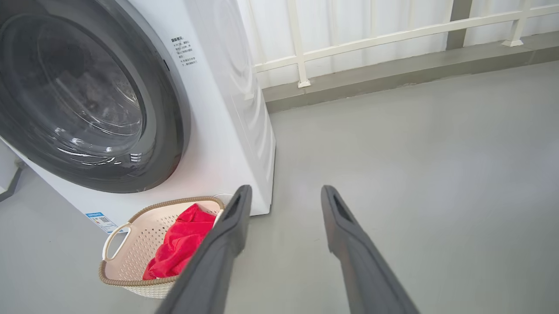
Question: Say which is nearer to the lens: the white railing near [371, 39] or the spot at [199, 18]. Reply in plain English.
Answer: When the white railing near [371, 39] and the spot at [199, 18] are compared by distance to the camera, the closer is the spot at [199, 18].

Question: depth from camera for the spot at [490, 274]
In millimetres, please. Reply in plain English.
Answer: The spot at [490, 274] lies at roughly 408 millimetres from the camera.

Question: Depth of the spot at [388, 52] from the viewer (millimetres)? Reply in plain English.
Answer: Along the camera's viewing axis, the spot at [388, 52] is 1215 millimetres out.

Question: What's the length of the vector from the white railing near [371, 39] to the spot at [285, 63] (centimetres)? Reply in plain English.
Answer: The real-world distance between the white railing near [371, 39] and the spot at [285, 63] is approximately 48.0 centimetres.

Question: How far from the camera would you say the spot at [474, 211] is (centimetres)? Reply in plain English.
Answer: The estimated depth of the spot at [474, 211] from the camera is 52.2 centimetres.

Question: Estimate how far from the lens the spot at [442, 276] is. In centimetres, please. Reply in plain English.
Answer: From where the picture was taken, the spot at [442, 276] is about 43.4 centimetres away.

